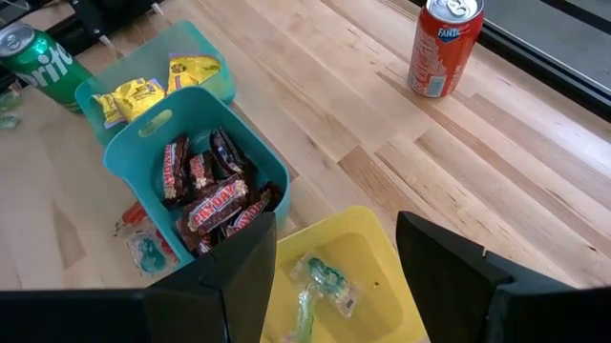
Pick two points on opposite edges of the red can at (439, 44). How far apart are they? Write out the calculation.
Actual size: about 6.1 cm
Edges: (414, 40), (470, 51)
Size in the image = sqrt((470 - 414)^2 + (51 - 40)^2) = 57 px
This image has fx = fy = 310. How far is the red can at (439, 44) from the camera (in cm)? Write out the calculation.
Depth = focal length * actual size / size in the image = 310 * 6.1 / 57 = 33.2 cm
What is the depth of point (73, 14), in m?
0.558
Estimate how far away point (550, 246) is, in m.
0.325
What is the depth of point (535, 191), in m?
0.349
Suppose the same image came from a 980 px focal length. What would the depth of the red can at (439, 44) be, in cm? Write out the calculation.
Depth = focal length * actual size / size in the image = 980 * 6.1 / 57 = 104.9 cm
